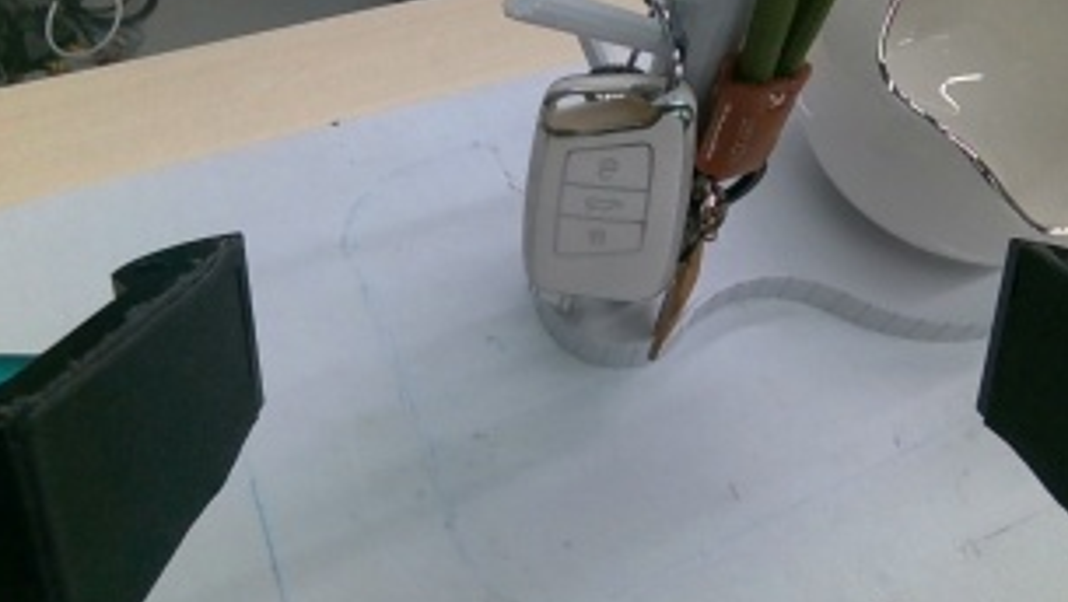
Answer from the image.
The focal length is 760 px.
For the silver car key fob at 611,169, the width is 3.8 cm.
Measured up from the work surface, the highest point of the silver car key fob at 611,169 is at 12.9 cm.
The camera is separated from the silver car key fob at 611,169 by 17.8 cm.
